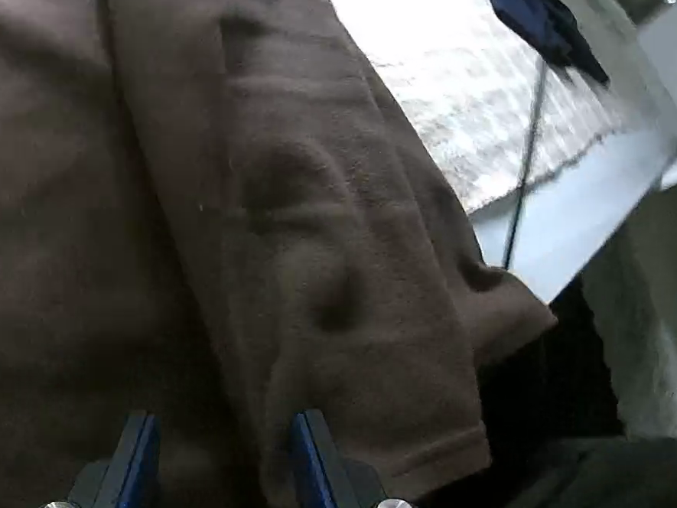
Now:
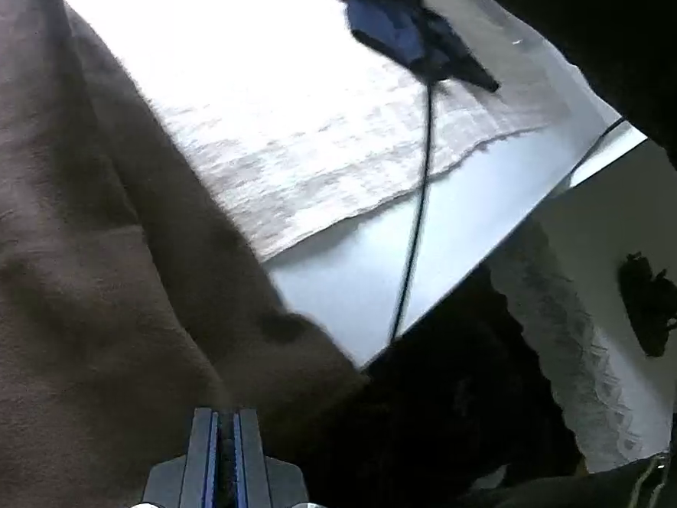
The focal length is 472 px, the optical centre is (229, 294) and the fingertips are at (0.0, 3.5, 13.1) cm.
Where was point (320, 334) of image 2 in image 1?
[518, 284]
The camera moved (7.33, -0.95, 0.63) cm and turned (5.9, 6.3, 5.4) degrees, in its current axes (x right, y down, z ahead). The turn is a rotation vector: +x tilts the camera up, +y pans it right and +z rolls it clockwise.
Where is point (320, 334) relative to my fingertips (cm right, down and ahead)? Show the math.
In image 1: (518, 284)
Lens distortion: too large to triangulate
Estimated depth ≈ 18.7 cm
Right of the camera = (x - centre x) · depth / focal length = (320 - 229) · 18.7 / 472 = 3.6 cm
Down from the camera = (y - centre y) · depth / focal length = (334 - 294) · 18.7 / 472 = 1.6 cm
From the fingertips = (right, down, depth) - fingertips = (3.6, 1.6, 18.7) - (0.0, 3.5, 13.1) = (3.6, -1.9, 5.6) cm
If I closed now, would that point be between the fingertips? no
